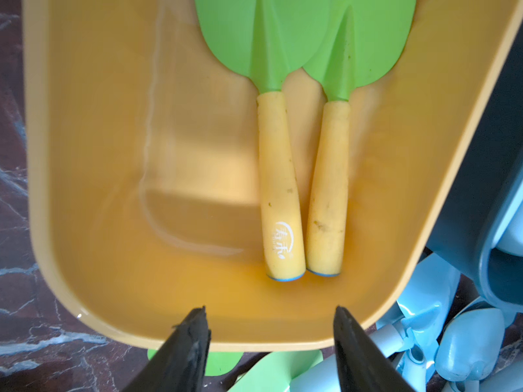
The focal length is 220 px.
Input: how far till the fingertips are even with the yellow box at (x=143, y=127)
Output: 66 millimetres
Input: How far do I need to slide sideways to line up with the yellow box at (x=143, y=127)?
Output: Left by 72 millimetres
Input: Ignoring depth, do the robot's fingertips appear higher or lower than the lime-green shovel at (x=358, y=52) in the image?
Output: Lower
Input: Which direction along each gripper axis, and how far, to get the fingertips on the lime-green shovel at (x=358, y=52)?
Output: Right by 54 millimetres, then up by 100 millimetres, then forward by 93 millimetres
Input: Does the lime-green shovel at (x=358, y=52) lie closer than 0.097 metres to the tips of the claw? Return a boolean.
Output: False
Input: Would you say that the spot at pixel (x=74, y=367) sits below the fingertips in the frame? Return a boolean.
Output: True
